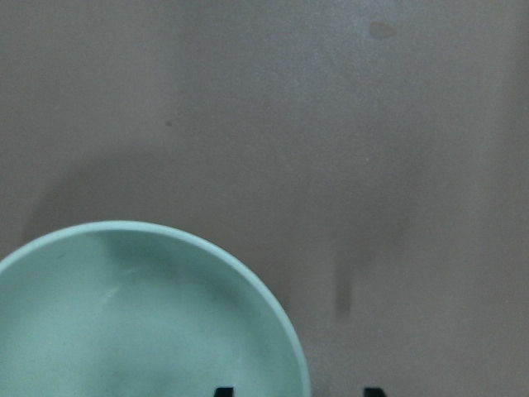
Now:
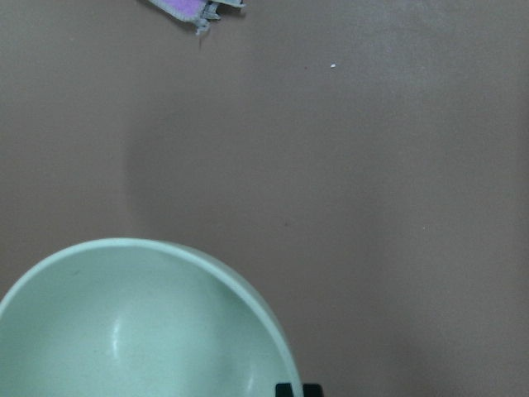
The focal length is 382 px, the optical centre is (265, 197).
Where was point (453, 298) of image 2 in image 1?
[387, 263]
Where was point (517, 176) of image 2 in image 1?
[495, 107]
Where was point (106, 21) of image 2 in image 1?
out of view
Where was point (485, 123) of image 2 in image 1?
[470, 27]
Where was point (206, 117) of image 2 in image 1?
out of view
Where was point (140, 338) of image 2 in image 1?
out of view
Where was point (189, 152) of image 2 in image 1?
out of view
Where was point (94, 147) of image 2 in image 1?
out of view
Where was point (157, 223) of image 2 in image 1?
out of view
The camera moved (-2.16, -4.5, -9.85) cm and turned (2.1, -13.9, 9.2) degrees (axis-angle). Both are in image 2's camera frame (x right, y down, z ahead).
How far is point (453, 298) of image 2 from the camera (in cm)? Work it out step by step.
Match in image 1: (387, 263)
Lens distortion: small
Without the rotation = (387, 263) rotated by (-2.1, 13.9, -9.2) degrees = (513, 255)
Disparity in x = 513 - 453 = 60 px
Pixels from centre = 513 - 265 = 248 px
Depth = (focal length * move right - pixels from centre * move ahead) / disparity = (382 * (-2.16) - 248 * (-9.85)) / 60 = (-825.12 - (-2442.8)) / 60 = 1617.68 / 60 = 27.0 cm
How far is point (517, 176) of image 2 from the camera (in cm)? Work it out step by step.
Match in image 1: (495, 107)
Lens distortion: small
Without the rotation = (495, 107) rotated by (-2.1, 13.9, -9.2) degrees = (620, 55)
Disparity in y = 55 - 176 = -121 px
Pixels from centre = 55 - 197 = -142 px
Depth = (focal length * move down - pixels from centre * move ahead) / disparity = (382 * (-4.5) - (-142) * (-9.85)) / (-121) = (-1719 - 1398.7) / (-121) = -3117.7 / (-121) = 25.8 cm
